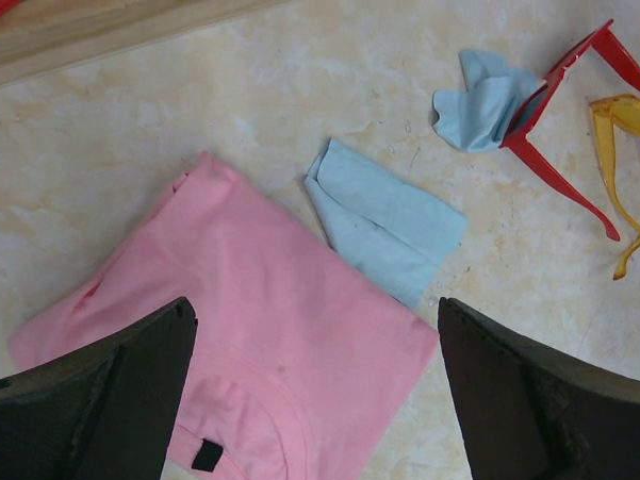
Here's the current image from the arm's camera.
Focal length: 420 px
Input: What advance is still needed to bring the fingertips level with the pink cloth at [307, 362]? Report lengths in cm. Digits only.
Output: 5.0
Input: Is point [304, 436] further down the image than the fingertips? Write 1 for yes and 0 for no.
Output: 1
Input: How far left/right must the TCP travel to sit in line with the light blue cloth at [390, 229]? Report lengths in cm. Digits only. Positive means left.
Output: -5.8
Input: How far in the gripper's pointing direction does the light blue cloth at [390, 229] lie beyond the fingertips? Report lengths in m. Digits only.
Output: 0.151
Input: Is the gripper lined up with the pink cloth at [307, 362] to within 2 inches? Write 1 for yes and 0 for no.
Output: 0
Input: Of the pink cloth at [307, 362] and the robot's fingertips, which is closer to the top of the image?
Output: the robot's fingertips
